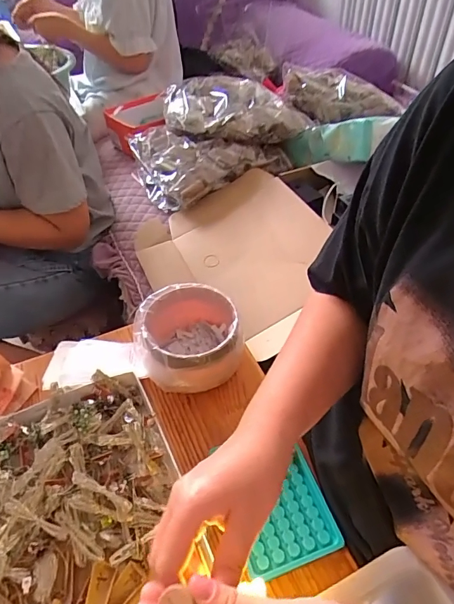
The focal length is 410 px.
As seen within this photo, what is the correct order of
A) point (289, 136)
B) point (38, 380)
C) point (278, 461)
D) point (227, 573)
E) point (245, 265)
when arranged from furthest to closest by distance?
point (289, 136) → point (245, 265) → point (38, 380) → point (278, 461) → point (227, 573)

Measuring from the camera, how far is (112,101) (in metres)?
1.37

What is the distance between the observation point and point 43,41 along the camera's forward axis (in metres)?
1.38

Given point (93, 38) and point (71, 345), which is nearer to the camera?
point (71, 345)

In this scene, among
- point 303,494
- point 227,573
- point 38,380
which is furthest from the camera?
point 38,380

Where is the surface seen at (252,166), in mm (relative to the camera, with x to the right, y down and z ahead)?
(59, -312, 951)

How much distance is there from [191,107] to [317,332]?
770 millimetres

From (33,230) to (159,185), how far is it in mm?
287

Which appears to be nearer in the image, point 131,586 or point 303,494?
point 131,586

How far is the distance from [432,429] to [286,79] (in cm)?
93.9

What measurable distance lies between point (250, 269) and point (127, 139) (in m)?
0.51

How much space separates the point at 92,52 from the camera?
124.8 centimetres

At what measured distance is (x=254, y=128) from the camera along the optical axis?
94.0 cm

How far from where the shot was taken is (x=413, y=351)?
277mm

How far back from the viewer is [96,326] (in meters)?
1.11

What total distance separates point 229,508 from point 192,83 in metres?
1.00

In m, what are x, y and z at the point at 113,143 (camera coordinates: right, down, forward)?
(-0.338, -0.472, 1.229)

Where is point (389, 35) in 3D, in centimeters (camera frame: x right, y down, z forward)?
(60.6, -99.5, 154.2)

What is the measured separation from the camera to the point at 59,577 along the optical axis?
0.38m

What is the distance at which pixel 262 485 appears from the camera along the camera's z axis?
28.6 centimetres

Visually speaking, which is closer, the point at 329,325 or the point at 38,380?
the point at 329,325

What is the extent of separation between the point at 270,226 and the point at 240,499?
64.3 cm

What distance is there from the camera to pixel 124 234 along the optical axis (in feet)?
3.10
